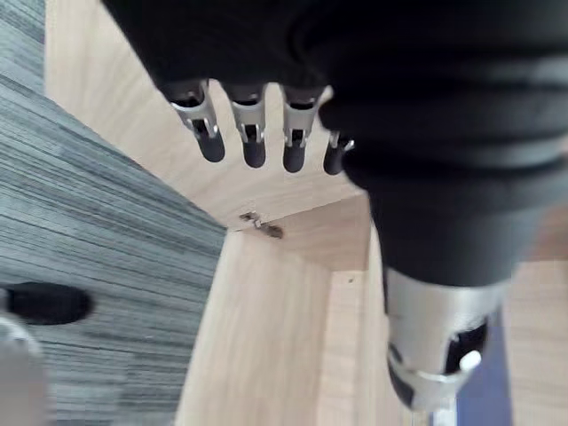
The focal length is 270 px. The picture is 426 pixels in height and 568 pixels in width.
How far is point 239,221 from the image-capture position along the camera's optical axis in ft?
1.92

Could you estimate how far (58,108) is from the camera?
1.666 ft

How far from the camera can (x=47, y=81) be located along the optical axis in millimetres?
401

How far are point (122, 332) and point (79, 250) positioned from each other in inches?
6.77

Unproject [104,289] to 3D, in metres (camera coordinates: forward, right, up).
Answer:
(0.502, -0.349, -0.131)

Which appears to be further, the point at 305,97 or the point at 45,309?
the point at 45,309

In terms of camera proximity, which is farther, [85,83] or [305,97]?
[85,83]

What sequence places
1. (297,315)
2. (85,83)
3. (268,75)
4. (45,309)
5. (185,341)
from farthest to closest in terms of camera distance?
(297,315) → (185,341) → (45,309) → (85,83) → (268,75)

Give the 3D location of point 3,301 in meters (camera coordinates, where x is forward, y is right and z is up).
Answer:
(0.396, -0.431, -0.123)

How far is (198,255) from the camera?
24.62 inches

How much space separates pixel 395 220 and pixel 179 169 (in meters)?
0.50

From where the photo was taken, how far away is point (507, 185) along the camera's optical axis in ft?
0.13

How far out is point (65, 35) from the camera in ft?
1.02

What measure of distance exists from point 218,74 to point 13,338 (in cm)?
24.9

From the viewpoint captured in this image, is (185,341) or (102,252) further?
(185,341)

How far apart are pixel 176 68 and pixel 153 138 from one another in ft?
1.36

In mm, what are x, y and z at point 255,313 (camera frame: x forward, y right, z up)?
(620, -82, -217)

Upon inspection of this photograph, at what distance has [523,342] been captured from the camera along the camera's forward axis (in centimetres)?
43.6

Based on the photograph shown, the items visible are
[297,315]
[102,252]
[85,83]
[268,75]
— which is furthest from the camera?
[297,315]

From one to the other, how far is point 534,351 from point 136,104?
707 mm

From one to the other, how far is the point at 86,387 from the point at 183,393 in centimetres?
17.5

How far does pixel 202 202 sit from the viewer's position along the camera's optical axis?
570 millimetres

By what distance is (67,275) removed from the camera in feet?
1.55
